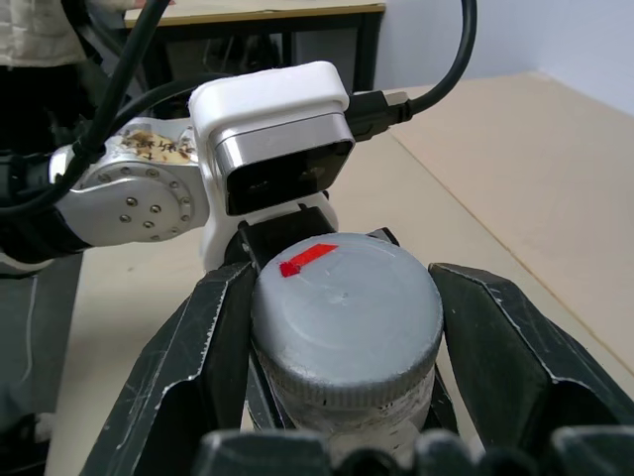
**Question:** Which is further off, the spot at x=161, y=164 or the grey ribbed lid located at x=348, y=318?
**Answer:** spot at x=161, y=164

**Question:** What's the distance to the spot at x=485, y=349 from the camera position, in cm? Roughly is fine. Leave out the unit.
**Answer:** 7

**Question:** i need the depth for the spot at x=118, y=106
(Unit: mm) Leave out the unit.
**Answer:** 132

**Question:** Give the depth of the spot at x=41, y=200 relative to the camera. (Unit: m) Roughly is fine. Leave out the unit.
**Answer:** 0.17

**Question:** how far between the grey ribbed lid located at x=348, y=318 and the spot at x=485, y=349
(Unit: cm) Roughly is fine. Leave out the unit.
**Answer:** 3

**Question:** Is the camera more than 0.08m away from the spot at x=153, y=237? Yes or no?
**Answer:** yes

